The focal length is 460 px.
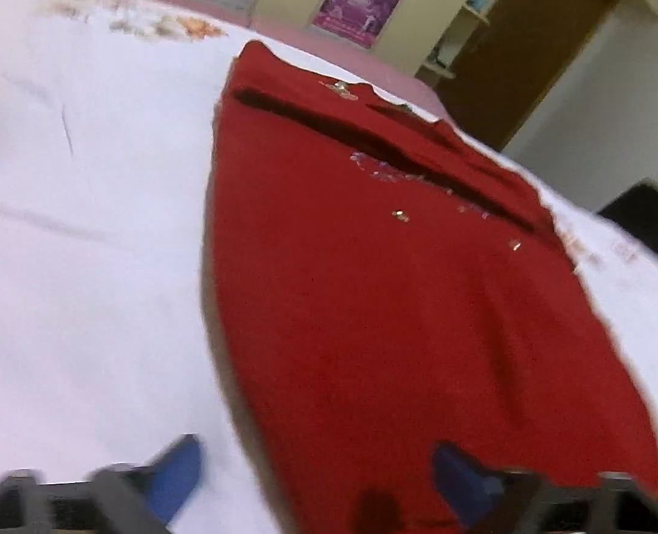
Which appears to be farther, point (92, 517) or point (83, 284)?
point (83, 284)

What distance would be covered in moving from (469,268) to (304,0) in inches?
102.29

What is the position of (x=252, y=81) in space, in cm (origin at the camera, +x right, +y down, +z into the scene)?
(-6.1, -15.3, 34.7)

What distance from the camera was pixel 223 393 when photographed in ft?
0.472

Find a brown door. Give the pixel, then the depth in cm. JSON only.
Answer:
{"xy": [532, 39], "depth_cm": 293.0}

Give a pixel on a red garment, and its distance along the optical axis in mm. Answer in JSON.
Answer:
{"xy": [398, 294], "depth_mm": 231}

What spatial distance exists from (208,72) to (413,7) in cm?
258.2

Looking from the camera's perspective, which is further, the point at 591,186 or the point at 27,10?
the point at 591,186

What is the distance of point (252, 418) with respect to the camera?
0.144 metres

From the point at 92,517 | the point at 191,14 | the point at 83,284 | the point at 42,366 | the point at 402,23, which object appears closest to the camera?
the point at 92,517

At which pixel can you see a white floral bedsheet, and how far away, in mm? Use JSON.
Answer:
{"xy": [15, 221], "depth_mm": 148}

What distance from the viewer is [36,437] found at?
10.0 centimetres

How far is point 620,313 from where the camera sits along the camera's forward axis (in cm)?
49.0

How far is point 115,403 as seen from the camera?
0.121 meters

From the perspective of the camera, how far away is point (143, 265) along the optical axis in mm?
166

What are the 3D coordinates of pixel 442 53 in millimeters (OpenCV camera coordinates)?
(819, -1592, 3019)

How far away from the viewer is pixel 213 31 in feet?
1.495

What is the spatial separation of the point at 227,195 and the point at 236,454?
0.436 ft

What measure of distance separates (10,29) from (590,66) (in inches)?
147.45

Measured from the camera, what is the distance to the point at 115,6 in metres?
0.398
